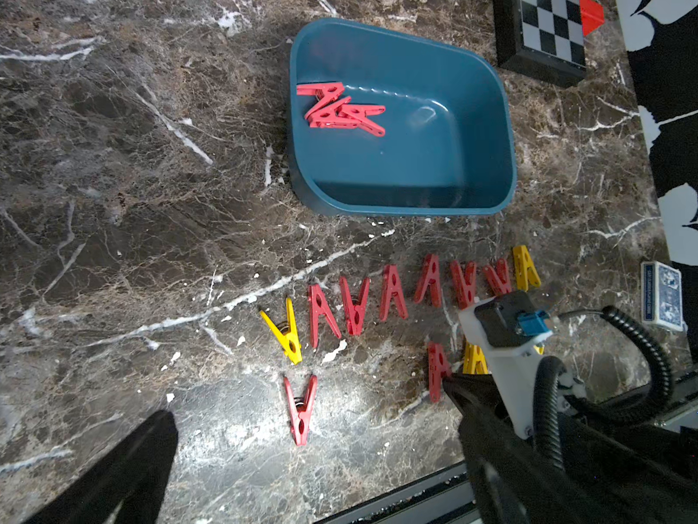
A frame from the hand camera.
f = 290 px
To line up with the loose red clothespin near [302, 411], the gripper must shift left.
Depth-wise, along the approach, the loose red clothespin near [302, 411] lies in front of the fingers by 11.5 centimeters.
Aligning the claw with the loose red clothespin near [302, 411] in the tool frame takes 1.1 centimeters left and 15.1 centimeters down.
